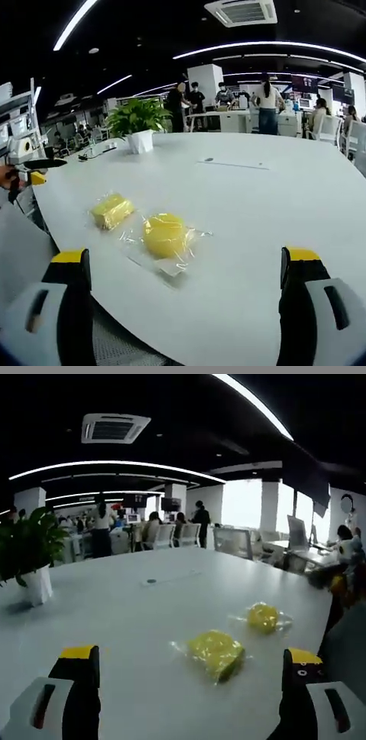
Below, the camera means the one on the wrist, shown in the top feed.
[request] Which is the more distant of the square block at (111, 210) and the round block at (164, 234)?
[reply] The square block
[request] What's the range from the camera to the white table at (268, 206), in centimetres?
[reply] 33.9 cm
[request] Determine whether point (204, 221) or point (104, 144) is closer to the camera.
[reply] Point (204, 221)
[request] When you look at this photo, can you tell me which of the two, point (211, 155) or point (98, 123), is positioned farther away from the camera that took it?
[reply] Point (98, 123)
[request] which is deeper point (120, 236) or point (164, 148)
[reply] Point (164, 148)
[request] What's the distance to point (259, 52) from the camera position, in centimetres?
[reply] 302.4 cm
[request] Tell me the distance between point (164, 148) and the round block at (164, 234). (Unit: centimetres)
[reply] 78.6 cm
